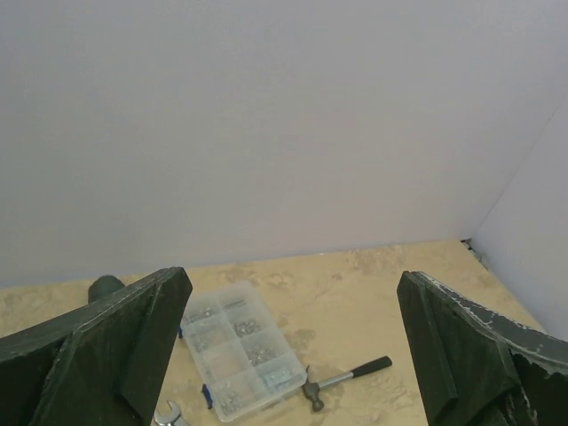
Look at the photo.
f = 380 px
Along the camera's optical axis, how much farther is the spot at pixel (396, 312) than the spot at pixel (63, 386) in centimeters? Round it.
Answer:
66 cm.
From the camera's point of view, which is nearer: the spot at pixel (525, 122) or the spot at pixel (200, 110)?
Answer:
The spot at pixel (200, 110).
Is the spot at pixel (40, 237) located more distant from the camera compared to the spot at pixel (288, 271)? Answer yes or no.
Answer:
No.
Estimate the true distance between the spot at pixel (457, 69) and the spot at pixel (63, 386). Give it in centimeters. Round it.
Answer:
71 cm.
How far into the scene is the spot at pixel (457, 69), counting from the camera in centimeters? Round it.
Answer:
63 cm.
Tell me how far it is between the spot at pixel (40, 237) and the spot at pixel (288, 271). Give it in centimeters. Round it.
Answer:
42 cm.
